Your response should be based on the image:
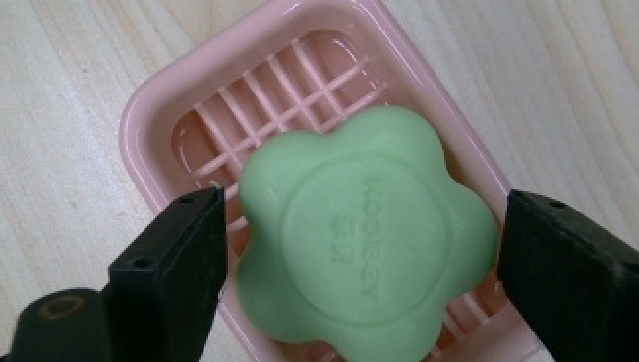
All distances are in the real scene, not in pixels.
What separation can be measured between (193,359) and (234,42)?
0.08 meters

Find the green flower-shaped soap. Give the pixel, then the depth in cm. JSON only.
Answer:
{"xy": [364, 239], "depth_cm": 9.6}

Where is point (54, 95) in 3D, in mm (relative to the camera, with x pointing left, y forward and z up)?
(93, 150, 30)

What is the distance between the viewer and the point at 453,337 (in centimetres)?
13.0

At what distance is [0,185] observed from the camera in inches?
5.84

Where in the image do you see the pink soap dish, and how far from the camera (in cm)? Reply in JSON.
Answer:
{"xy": [150, 103], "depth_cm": 11.7}

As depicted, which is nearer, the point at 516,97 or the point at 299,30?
the point at 299,30

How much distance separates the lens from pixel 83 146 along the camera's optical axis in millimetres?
149

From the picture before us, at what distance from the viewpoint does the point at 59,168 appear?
0.15 m

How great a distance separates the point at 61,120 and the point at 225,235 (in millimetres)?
95

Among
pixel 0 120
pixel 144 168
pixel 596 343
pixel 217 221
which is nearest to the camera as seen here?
pixel 596 343

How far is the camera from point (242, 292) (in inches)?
3.73

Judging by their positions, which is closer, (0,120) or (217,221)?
(217,221)

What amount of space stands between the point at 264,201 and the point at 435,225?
0.04 metres

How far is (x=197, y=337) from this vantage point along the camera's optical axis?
7.9 cm

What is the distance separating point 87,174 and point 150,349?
10.2 cm

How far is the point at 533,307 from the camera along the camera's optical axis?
84mm

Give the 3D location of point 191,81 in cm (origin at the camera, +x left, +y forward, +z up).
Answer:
(3.5, 11.8, 2.7)

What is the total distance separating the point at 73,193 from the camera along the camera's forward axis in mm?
148
